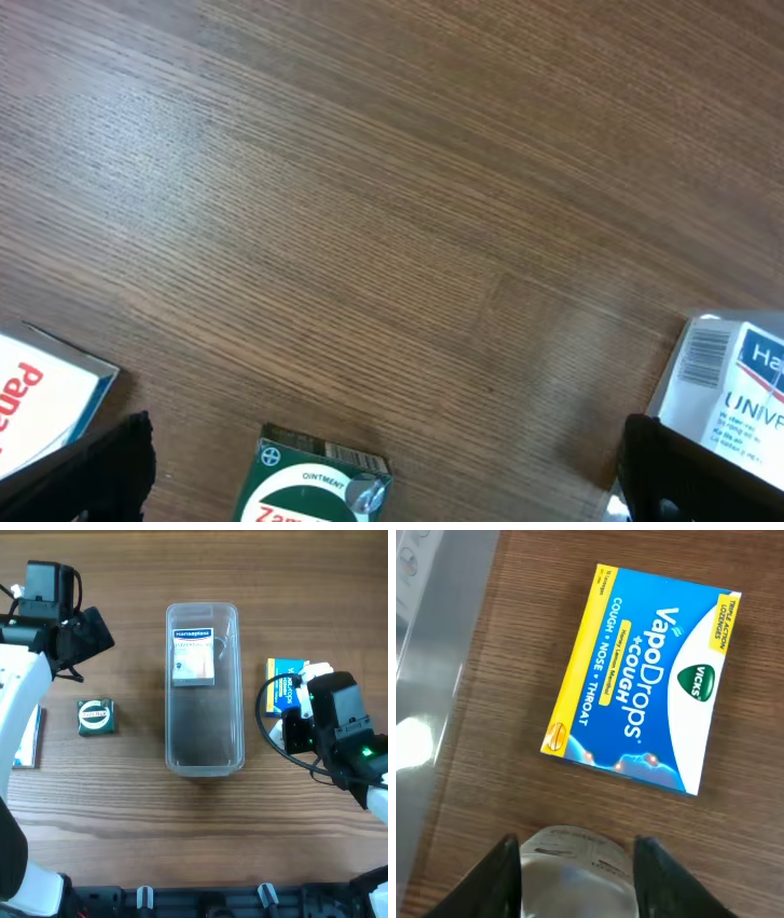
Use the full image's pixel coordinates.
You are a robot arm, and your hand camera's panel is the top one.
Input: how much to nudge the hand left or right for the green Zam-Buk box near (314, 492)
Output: For the green Zam-Buk box near (314, 492): 0.03 m left.
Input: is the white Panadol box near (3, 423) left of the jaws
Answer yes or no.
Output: Yes.
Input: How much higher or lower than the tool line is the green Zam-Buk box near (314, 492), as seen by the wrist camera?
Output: A correction of 0.11 m down.
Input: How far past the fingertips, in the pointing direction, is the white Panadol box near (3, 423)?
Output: Something like 0.07 m.
